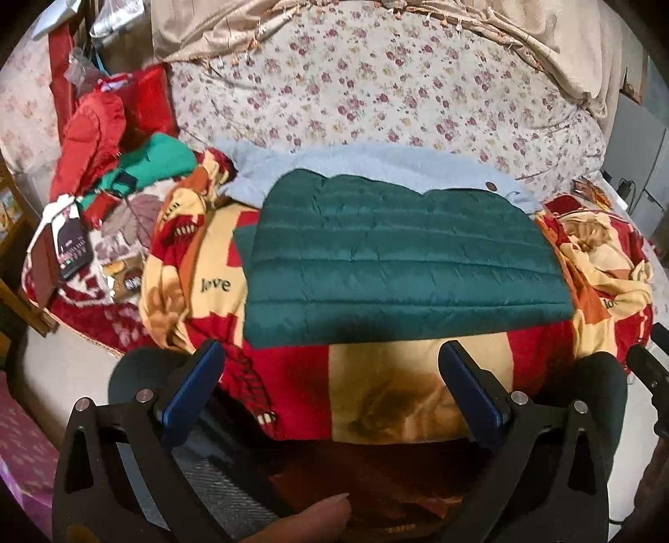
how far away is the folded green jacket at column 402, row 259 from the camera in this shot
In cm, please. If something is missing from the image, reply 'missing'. I'd say 25.9 cm.
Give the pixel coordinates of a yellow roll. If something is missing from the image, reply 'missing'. missing
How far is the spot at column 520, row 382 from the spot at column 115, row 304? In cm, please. It comes to 62.0 cm.
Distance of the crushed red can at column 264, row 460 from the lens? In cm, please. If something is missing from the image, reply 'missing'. missing
